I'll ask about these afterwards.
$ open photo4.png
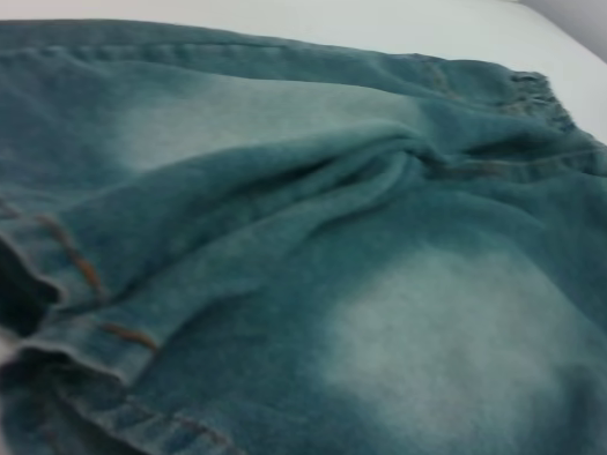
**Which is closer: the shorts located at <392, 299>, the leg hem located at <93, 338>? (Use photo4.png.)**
The leg hem

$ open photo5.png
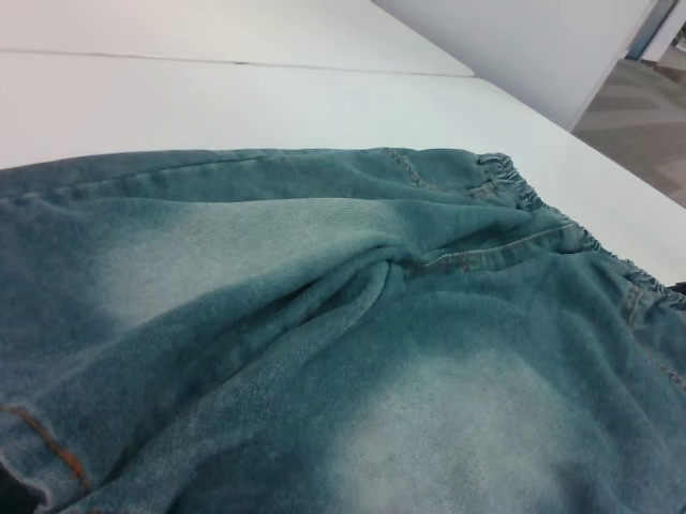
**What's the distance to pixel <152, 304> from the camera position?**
Around 0.295 metres

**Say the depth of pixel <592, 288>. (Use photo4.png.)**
Around 0.401 metres

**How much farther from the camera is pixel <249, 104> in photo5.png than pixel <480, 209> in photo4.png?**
0.126 metres

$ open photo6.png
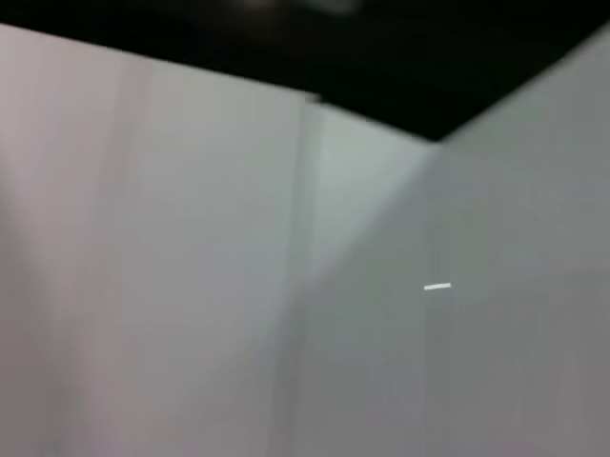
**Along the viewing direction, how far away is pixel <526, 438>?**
Around 0.834 metres

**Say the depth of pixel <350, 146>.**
Around 1.089 metres

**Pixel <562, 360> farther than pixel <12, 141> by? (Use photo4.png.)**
Around 0.049 metres

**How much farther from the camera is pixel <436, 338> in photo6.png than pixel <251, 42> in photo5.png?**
0.375 metres

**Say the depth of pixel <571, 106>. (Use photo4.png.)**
Around 0.677 metres

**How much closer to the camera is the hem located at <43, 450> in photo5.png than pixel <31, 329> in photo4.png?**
0.030 metres

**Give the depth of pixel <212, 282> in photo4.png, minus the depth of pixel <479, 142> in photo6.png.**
-0.797 metres

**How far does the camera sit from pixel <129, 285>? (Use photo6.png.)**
Around 0.851 metres

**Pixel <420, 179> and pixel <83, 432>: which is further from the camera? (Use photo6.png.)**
Pixel <420, 179>

